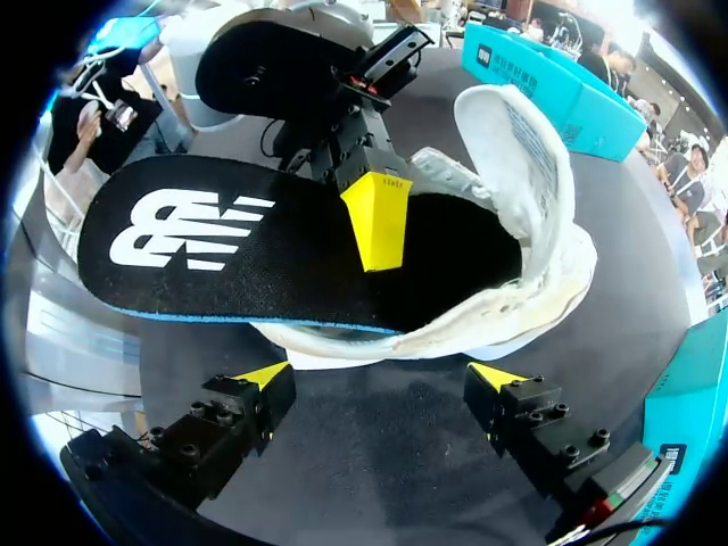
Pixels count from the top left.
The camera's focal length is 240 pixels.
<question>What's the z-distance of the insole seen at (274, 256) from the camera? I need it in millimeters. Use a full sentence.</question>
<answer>The insole seen at (274, 256) appears at a camera distance of 72mm.</answer>
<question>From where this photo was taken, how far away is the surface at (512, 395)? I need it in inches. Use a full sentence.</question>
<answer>The distance from the camera to the surface at (512, 395) is 2.5in.</answer>
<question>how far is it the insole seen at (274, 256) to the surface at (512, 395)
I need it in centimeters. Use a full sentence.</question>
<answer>The distance from the insole seen at (274, 256) to the surface at (512, 395) is 9.1cm.</answer>
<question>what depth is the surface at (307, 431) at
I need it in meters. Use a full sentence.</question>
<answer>The surface at (307, 431) has a depth from the camera of 0.161m.</answer>
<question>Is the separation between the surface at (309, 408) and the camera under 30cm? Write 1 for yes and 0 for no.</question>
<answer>1</answer>
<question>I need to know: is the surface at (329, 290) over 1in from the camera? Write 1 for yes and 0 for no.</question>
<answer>1</answer>
